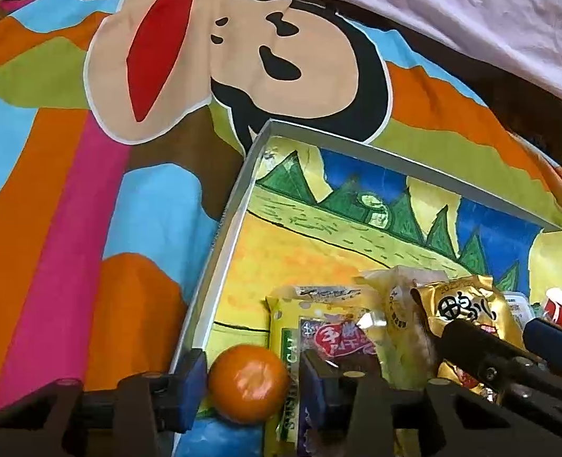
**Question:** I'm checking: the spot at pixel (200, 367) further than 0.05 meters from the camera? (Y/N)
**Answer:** Y.

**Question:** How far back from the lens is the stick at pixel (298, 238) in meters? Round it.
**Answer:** I can't find the stick in this picture.

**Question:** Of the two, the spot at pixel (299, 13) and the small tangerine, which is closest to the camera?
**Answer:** The small tangerine is nearer.

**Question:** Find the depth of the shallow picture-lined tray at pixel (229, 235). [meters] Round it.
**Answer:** The camera is 0.22 meters from the shallow picture-lined tray at pixel (229, 235).

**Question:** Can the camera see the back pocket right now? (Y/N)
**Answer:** N.

